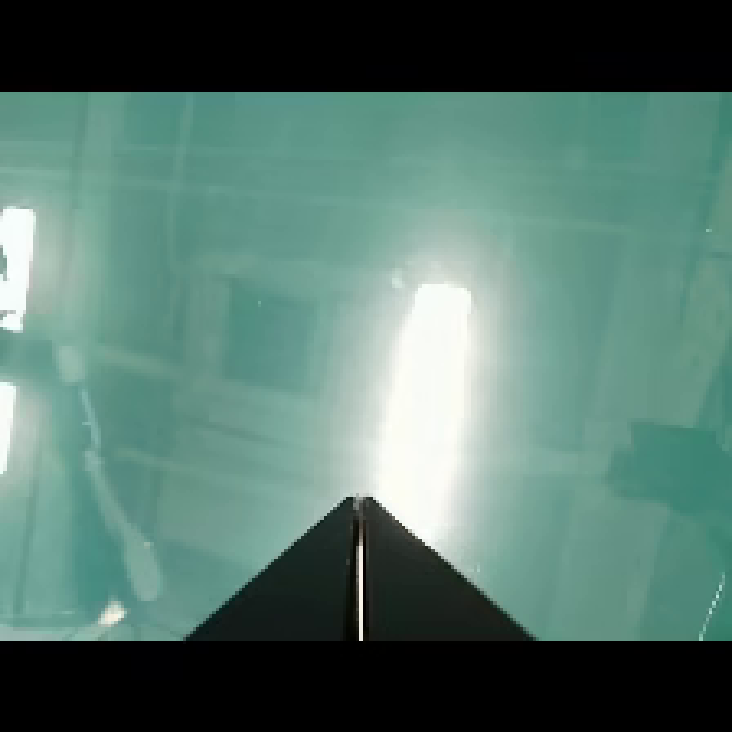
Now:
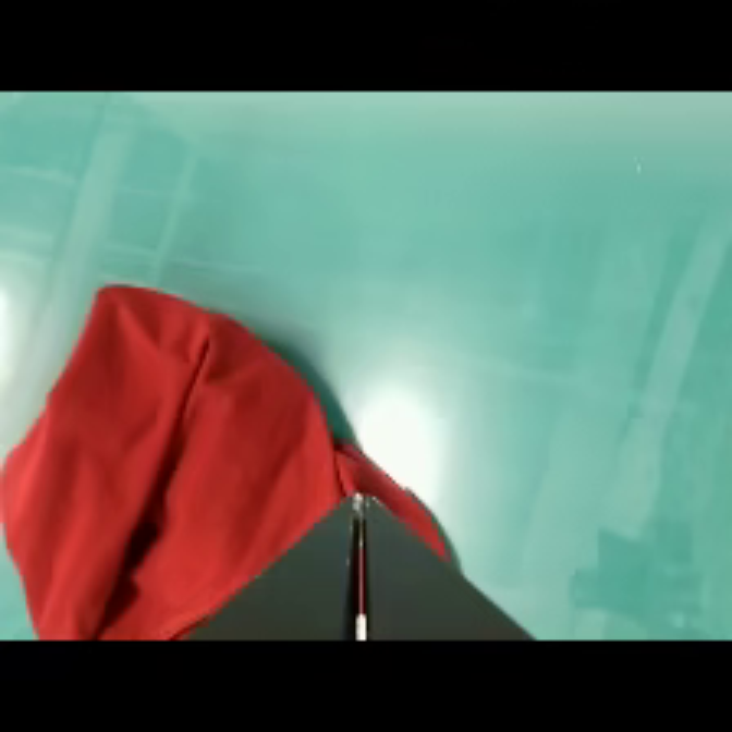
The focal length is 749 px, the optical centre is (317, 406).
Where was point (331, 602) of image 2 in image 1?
on the gripper
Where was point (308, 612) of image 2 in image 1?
on the gripper
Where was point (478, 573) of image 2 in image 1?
[503, 400]
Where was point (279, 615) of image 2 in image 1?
on the gripper
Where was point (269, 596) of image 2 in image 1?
on the gripper
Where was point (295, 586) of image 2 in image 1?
on the gripper
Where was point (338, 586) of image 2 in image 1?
on the gripper
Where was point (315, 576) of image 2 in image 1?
on the gripper
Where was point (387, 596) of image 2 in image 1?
on the gripper
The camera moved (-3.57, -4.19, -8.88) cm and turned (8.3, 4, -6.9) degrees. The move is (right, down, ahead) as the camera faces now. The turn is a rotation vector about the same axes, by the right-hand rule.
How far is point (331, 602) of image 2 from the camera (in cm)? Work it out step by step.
Same point in image 1: it moves with the camera, so can't triangulate
Estimated depth ≈ 11.8 cm
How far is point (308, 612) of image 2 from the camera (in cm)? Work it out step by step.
Same point in image 1: it moves with the camera, so can't triangulate
Estimated depth ≈ 11.3 cm
